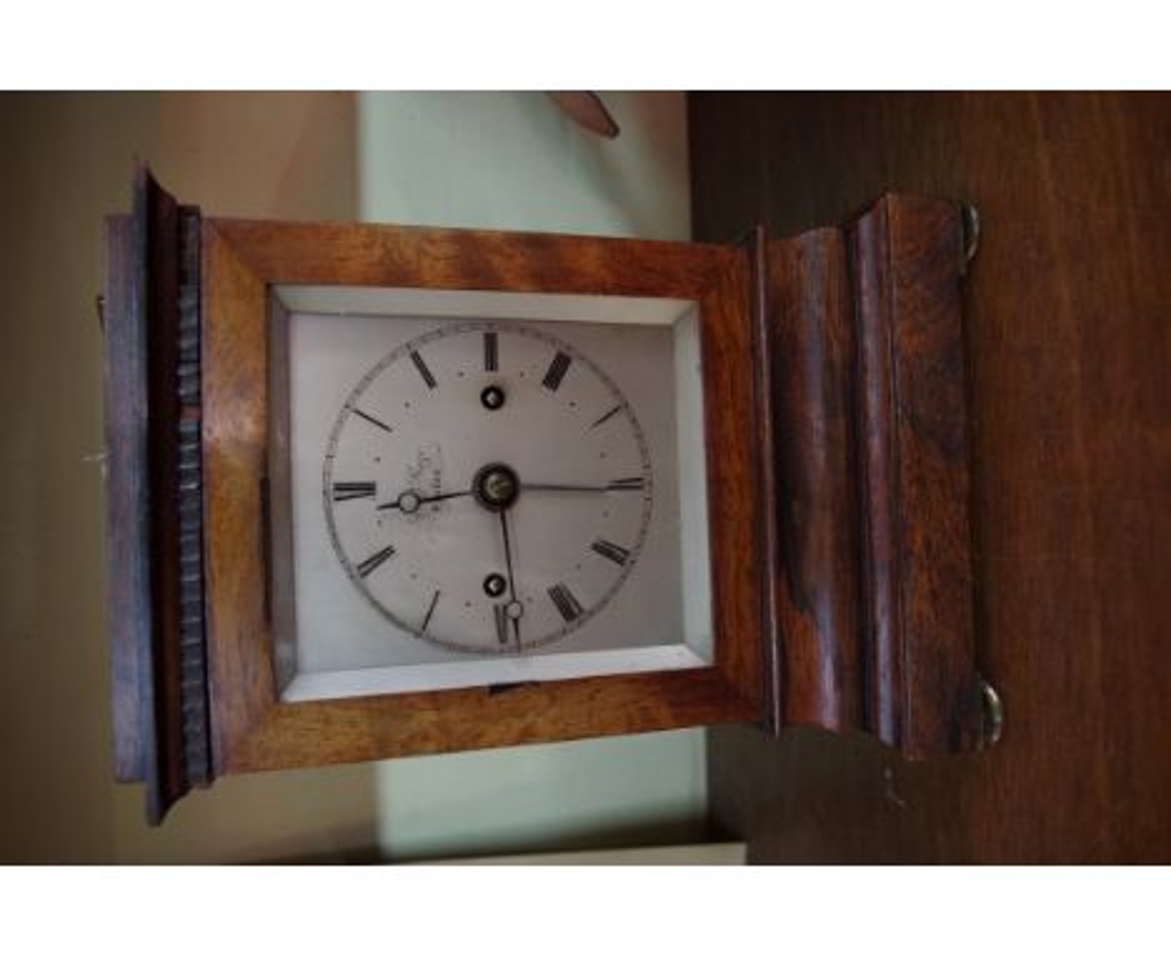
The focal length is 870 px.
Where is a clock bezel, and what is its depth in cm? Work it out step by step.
Position in the image: (248, 474)
Edges: (203, 494), (759, 484)
Span in the image = sqrt((759 - 203)^2 + (494 - 484)^2) = 556 px
Real span: about 14.4 cm
Depth = focal length * real span / span in the image = 870 * 14.4 / 556 = 22.5 cm
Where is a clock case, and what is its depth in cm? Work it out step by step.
Position in the image: (771, 439)
Edges: (111, 499), (967, 476)
Span in the image = sqrt((967 - 111)^2 + (499 - 476)^2) = 856 px
Real span: about 23.4 cm
Depth = focal length * real span / span in the image = 870 * 23.4 / 856 = 23.8 cm
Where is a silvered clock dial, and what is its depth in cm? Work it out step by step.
Position in the image: (486, 486)
Edges: (391, 351), (584, 624)
Span in the image = sqrt((584 - 391)^2 + (624 - 351)^2) = 334 px
Real span: about 10.1 cm
Depth = focal length * real span / span in the image = 870 * 10.1 / 334 = 26.3 cm
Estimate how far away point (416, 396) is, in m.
0.258
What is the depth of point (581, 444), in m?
0.268
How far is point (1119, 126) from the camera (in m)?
0.232
